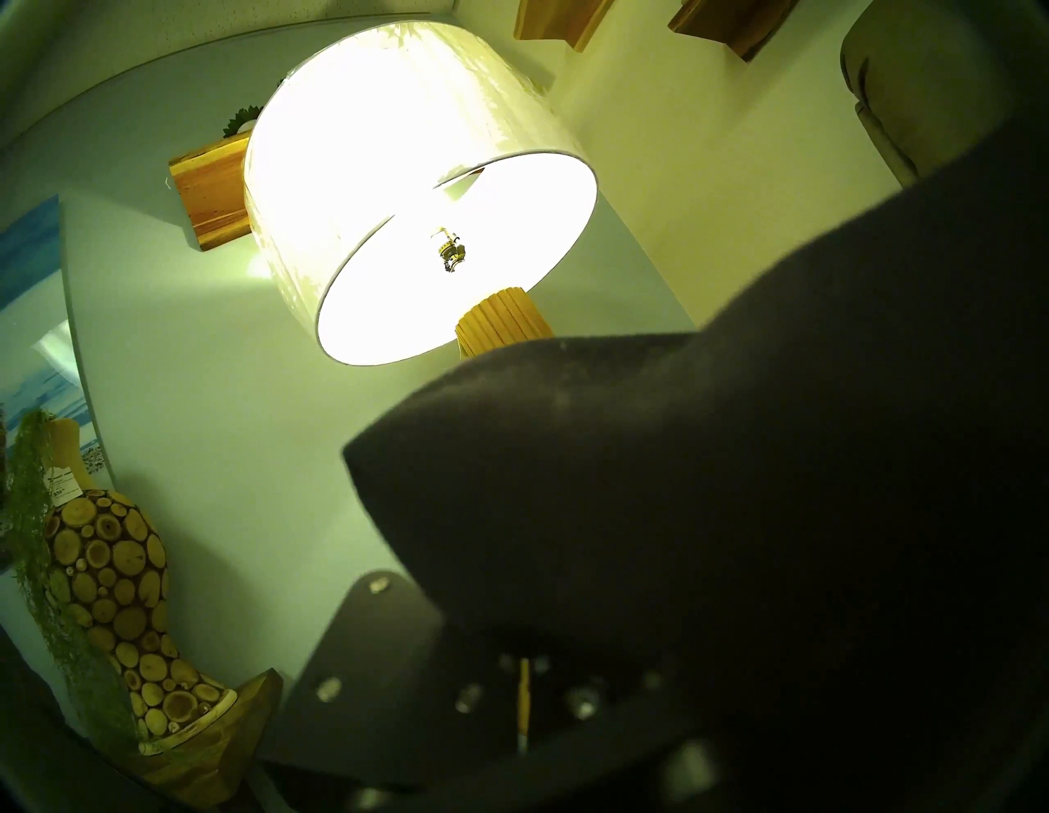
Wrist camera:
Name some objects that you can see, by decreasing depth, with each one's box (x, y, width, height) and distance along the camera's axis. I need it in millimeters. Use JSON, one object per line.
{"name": "wooden wall shelf", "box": [514, 0, 99, 52], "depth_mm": 1012}
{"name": "wooden wall shelf", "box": [169, 130, 81, 121], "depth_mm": 693}
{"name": "white lamp", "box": [244, 21, 353, 344], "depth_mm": 362}

